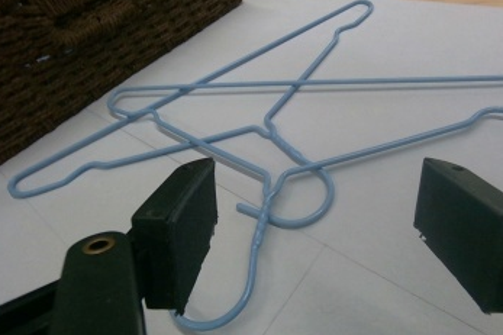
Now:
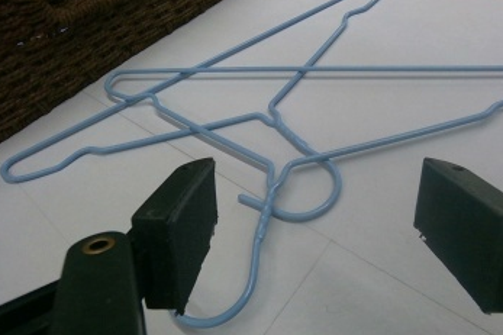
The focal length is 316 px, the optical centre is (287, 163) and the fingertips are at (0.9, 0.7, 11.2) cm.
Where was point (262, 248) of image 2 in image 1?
[259, 253]
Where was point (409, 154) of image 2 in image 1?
[399, 161]
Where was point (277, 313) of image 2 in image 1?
[274, 315]
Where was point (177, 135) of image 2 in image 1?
[178, 148]
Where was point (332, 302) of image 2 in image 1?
[327, 303]
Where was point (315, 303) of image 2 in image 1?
[310, 305]
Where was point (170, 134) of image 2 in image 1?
[171, 147]
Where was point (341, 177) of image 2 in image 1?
[334, 185]
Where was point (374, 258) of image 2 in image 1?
[367, 261]
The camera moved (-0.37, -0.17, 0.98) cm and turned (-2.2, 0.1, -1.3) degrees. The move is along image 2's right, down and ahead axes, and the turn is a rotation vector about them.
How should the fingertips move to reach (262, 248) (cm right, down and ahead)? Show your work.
Same point in image 1: (259, 253)
Lens distortion: small
Corrected for the turn = (259, 253) rotated by (2.2, -0.1, 1.3) degrees = (257, 239)
Parallax in y = 239 - 248 = -9 px, too small to triangulate
Estimated depth: about 17.5 cm
Right of the camera = (x - centre x) * depth / focal length = (262 - 287) * 17.5 / 316 = -1.4 cm
Down from the camera = (y - centre y) * depth / focal length = (248 - 163) * 17.5 / 316 = 4.7 cm
Offset = (right, down, depth) - fingertips = (-1.4, 4.7, 17.5) - (0.9, 0.7, 11.2) = (-2.3, 4.0, 6.3) cm
Between the fingers? no
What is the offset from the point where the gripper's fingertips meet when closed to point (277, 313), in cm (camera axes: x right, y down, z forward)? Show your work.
Same point in image 1: (274, 315)
Lens distortion: small
Corrected for the turn = (274, 315) rotated by (2.2, -0.1, 1.3) degrees = (270, 300)
Parallax in y = 300 - 313 = -13 px
Pixels from centre = 300 - 163 = 137 px
Depth = (focal length * move down - pixels from centre * move ahead) / parallax = (316 * (-0.17) - 137 * 0.98) / (-13) = (-53.72 - 134.26) / (-13) = -187.98 / (-13) = 14.5 cm
Right of the camera = (x - centre x) * depth / focal length = (277 - 287) * 14.5 / 316 = -0.5 cm
Down from the camera = (y - centre y) * depth / focal length = (313 - 163) * 14.5 / 316 = 6.9 cm
Offset = (right, down, depth) - fingertips = (-0.5, 6.9, 14.5) - (0.9, 0.7, 11.2) = (-1.4, 6.2, 3.3) cm
Between the fingers? no
